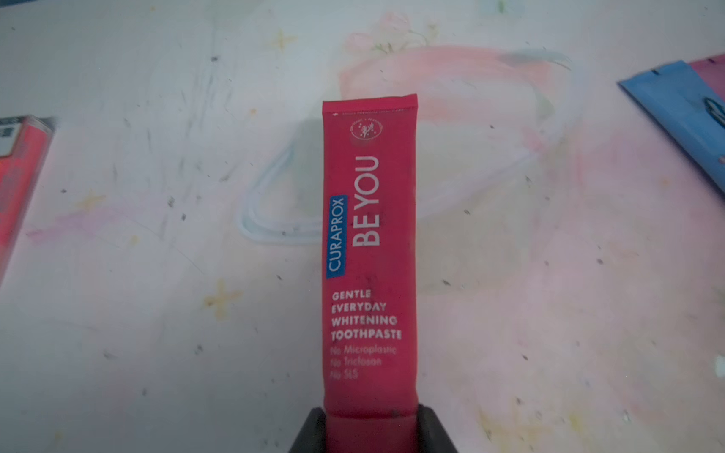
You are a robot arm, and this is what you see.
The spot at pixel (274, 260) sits 7 inches from the camera.
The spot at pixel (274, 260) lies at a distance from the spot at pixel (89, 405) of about 5 inches.
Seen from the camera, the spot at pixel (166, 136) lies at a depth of 9 inches.
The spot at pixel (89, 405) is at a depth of 6 inches.
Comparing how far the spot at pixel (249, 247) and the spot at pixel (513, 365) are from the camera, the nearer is the spot at pixel (513, 365).
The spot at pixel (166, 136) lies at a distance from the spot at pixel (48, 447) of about 8 inches.
